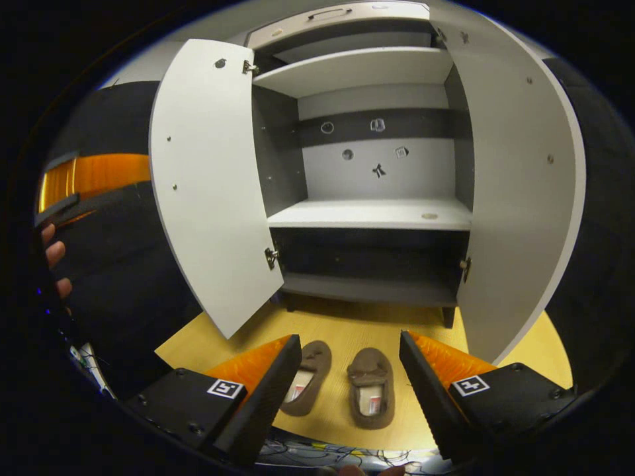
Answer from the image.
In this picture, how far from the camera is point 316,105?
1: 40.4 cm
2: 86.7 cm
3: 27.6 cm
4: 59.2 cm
4: 59.2 cm

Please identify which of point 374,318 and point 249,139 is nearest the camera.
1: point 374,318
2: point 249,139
2: point 249,139

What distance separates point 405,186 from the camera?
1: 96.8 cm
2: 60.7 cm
2: 60.7 cm

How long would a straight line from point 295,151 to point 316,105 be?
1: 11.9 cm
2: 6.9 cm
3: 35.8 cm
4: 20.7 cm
4: 20.7 cm

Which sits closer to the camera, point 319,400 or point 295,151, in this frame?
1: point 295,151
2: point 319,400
2: point 319,400

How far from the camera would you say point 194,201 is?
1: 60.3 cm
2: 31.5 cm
2: 31.5 cm

